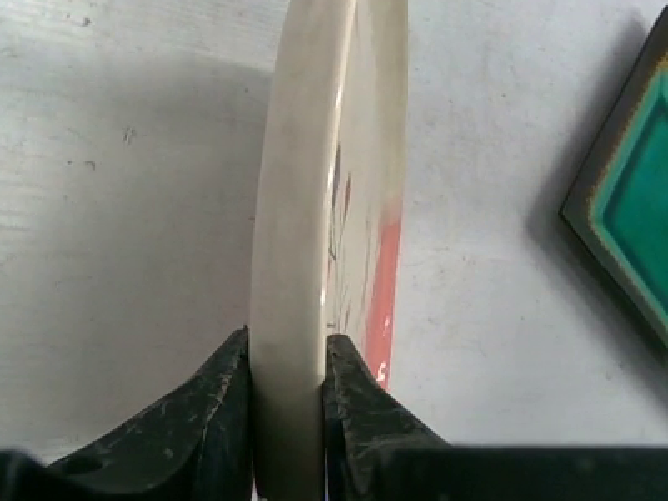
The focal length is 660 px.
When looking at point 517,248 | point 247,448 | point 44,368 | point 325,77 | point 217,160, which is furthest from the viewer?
point 517,248

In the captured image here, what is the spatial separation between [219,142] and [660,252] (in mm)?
311

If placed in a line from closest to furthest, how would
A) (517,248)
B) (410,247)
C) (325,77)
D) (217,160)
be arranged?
1. (325,77)
2. (217,160)
3. (410,247)
4. (517,248)

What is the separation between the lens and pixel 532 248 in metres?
0.379

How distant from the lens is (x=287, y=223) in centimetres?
11.4

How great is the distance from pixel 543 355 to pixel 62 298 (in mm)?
264

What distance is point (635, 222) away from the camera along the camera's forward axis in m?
0.422

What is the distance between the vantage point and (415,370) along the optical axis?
321mm

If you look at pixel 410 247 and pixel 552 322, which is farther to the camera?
pixel 552 322

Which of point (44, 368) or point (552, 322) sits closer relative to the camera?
point (44, 368)

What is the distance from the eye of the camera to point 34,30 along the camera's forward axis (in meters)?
0.238

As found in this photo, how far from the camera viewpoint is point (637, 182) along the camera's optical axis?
16.83 inches

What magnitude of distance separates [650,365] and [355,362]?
14.85 inches

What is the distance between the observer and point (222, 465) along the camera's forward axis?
73 millimetres

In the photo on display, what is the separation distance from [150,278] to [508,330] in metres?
0.202

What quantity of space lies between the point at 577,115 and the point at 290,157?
34.8 centimetres

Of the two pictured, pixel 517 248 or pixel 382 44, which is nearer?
pixel 382 44

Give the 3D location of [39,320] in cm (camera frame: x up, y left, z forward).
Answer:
(-2.5, 10.4, 22.7)

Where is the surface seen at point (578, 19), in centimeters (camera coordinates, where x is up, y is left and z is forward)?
(14.9, -15.8, 42.9)

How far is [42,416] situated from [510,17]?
32.9 cm

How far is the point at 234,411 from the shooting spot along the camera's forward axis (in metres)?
0.095

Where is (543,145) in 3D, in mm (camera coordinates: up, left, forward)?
(62, -125, 395)

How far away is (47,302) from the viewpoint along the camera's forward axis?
22.9 cm
